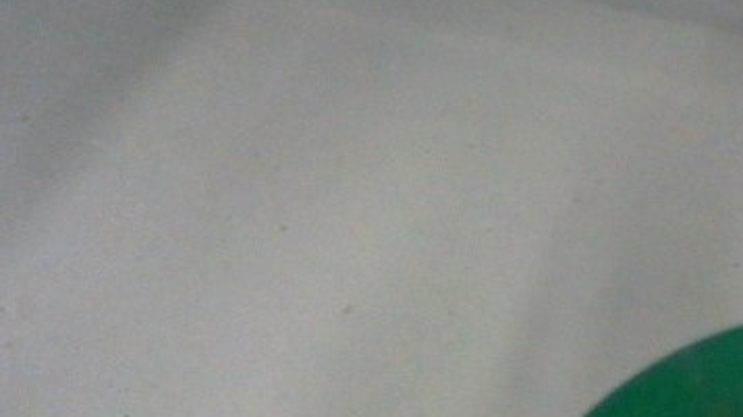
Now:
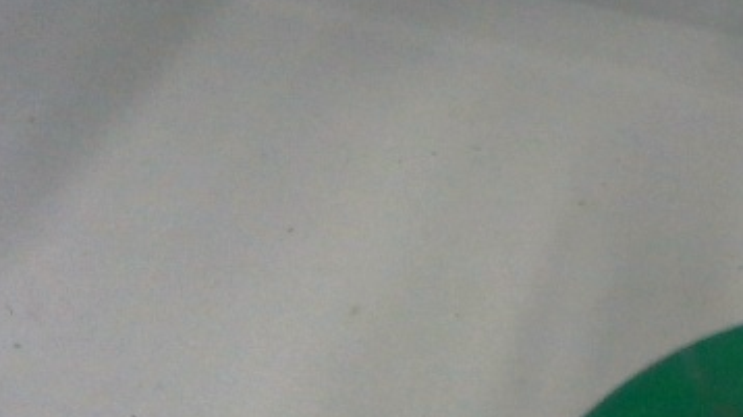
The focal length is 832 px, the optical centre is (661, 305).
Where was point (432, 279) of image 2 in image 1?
[428, 277]
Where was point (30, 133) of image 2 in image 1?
[21, 132]
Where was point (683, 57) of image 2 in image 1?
[680, 54]
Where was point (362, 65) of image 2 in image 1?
[356, 63]
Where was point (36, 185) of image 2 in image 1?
[28, 184]
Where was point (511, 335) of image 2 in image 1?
[507, 333]
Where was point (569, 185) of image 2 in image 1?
[565, 183]
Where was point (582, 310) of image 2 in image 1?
[578, 308]
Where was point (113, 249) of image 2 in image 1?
[105, 249]
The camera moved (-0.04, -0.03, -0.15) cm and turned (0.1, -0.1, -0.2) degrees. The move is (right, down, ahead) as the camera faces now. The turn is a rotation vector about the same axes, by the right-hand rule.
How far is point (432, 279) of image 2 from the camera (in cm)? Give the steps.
Same point in image 1: (428, 277)
Lens distortion: small
With the camera's turn undone = (428, 277) rotated by (-0.1, 0.1, 0.2) degrees = (430, 278)
Shift in x = 430 − 432 = -2 px, too small to triangulate
Depth by eye ≈ 28.9 cm
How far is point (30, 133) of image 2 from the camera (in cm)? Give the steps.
Same point in image 1: (21, 132)
Lens distortion: small
With the camera's turn undone = (21, 132) rotated by (-0.1, 0.1, 0.2) degrees = (24, 132)
Shift in x = 24 − 30 = -6 px, too small to triangulate
Depth by eye ≈ 31.3 cm
